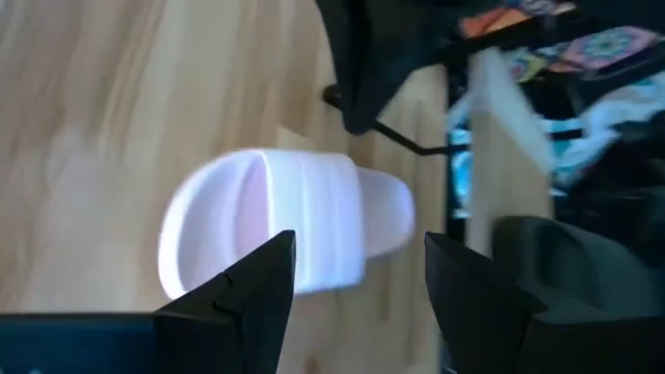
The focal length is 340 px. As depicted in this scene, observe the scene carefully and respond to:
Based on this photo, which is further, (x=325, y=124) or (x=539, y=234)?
(x=325, y=124)

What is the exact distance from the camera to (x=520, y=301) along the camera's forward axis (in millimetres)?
63

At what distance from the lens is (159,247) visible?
0.195 m

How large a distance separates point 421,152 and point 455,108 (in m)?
0.159

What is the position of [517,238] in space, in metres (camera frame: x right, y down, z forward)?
(0.102, 0.027, 0.187)

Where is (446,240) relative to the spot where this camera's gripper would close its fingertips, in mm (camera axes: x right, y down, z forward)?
(22, -4, -12)

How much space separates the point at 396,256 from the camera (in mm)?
391

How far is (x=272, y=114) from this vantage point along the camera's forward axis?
0.873 feet

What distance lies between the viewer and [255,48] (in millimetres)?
256

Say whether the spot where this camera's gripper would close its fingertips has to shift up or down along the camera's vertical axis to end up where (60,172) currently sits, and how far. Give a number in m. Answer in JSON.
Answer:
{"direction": "up", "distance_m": 0.027}

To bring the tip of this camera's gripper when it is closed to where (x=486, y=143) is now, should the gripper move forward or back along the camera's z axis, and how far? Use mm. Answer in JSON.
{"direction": "forward", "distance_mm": 96}

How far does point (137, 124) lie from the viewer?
191mm

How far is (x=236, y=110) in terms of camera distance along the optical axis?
0.791 ft

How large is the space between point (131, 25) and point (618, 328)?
240 millimetres

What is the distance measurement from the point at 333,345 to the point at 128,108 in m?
0.248

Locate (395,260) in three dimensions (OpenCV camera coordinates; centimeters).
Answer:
(7.0, 8.2, 39.0)

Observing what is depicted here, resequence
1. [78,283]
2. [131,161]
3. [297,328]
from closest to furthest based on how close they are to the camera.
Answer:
[78,283]
[131,161]
[297,328]

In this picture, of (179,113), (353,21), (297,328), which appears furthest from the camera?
(297,328)

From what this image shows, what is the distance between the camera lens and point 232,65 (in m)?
0.240

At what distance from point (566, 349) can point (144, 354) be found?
0.189ft

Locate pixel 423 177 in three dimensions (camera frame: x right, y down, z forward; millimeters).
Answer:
(119, -17, 453)

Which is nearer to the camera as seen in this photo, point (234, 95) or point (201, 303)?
point (201, 303)

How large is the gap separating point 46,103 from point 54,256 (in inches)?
2.90

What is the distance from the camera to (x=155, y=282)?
19.3cm

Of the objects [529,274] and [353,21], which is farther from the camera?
[529,274]

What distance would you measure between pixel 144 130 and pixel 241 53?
95mm

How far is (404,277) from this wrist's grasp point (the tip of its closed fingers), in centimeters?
31.4
